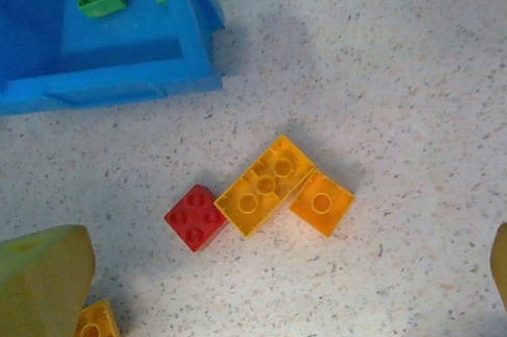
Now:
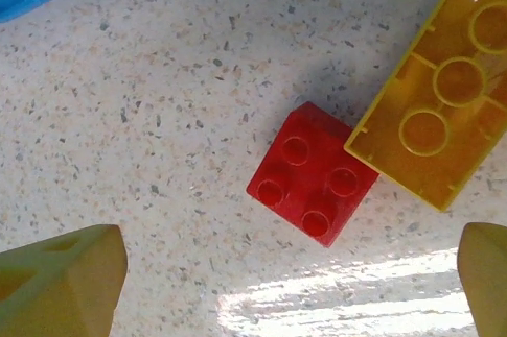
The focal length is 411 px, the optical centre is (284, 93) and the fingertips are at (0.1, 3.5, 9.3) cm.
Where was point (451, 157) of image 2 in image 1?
[255, 215]
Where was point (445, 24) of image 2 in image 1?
[265, 162]
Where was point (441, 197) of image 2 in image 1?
[247, 231]
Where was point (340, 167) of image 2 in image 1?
[209, 212]
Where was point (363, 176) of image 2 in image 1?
[218, 218]
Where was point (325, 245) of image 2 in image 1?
[192, 252]
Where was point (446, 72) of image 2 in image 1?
[261, 180]
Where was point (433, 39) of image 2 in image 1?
[259, 167]
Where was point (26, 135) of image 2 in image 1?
[40, 171]
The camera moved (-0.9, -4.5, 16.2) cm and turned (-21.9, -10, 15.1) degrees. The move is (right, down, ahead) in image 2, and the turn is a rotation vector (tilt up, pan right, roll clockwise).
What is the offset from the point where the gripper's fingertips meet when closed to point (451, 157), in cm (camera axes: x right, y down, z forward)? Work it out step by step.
Same point in image 1: (255, 215)
Lens distortion: small
Corrected for the turn = (255, 215) rotated by (21.9, 10, -15.1) degrees = (338, 50)
Parallax in x = 338 - 451 = -113 px
Pixels from centre = 338 - 284 = 54 px
Depth = (focal length · move right - pixels from centre · move ahead) / parallax = (411 · (-0.9) - 54 · 16.2) / (-113) = (-369.9 - 874.8) / (-113) = -1244.7 / (-113) = 11.0 cm
Right of the camera = (x - centre x) · depth / focal length = (451 - 284) · 11.0 / 411 = 4.5 cm
Down from the camera = (y - centre y) · depth / focal length = (157 - 93) · 11.0 / 411 = 1.7 cm
Offset = (right, down, depth) - fingertips = (4.5, 1.7, 11.0) - (0.1, 3.5, 9.3) = (4.4, -1.8, 1.7) cm
Would the fingertips close on that exact spot? no
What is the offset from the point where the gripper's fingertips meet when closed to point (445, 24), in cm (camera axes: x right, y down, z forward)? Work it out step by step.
Same point in image 1: (265, 162)
Lens distortion: small
Corrected for the turn = (265, 162) rotated by (21.9, 10, -15.1) degrees = (335, -3)
Parallax in x = 335 - 445 = -110 px
Pixels from centre = 335 - 284 = 51 px
Depth = (focal length · move right - pixels from centre · move ahead) / parallax = (411 · (-0.9) - 51 · 16.2) / (-110) = (-369.9 - 826.2) / (-110) = -1196.1 / (-110) = 10.9 cm
Right of the camera = (x - centre x) · depth / focal length = (445 - 284) · 10.9 / 411 = 4.3 cm
Down from the camera = (y - centre y) · depth / focal length = (24 - 93) · 10.9 / 411 = -1.8 cm
Offset = (right, down, depth) - fingertips = (4.3, -1.8, 10.9) - (0.1, 3.5, 9.3) = (4.2, -5.3, 1.6) cm
Would the fingertips close on that exact spot? no
